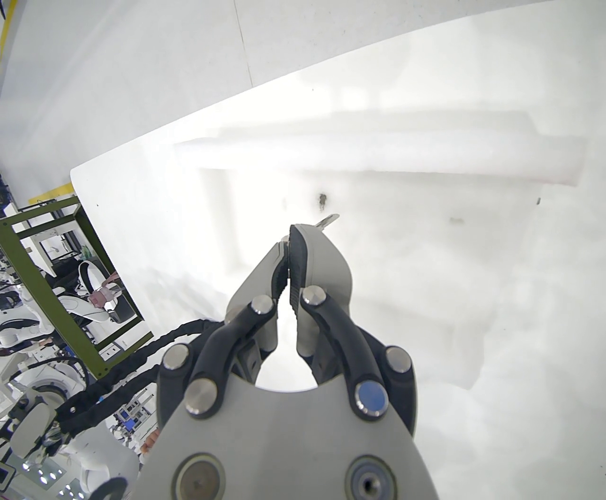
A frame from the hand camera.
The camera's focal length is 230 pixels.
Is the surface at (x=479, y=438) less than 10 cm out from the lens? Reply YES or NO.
NO
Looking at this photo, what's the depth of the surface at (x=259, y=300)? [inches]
roughly 3.4 in
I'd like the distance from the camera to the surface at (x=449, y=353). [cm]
roughly 19.2 cm
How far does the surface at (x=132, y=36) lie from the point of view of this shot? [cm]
roughly 95.3 cm
